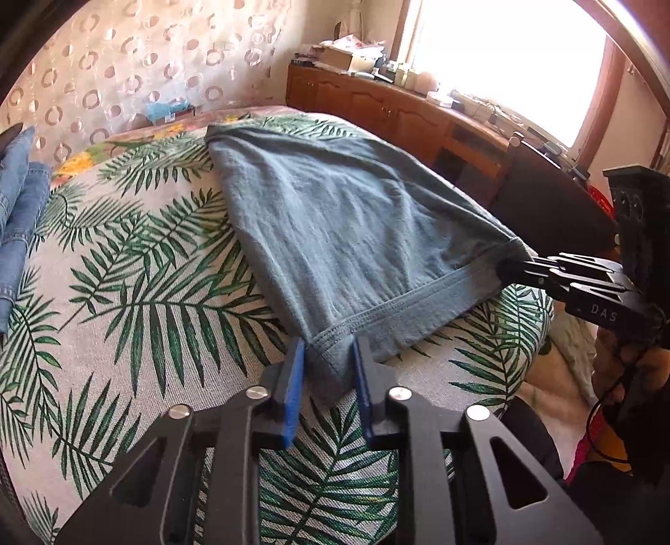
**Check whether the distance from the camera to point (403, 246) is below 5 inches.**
No

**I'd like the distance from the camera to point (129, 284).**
5.3 inches

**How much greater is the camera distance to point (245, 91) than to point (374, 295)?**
52.8 inches

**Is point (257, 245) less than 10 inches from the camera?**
Yes

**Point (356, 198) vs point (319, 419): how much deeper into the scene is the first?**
3.7 inches

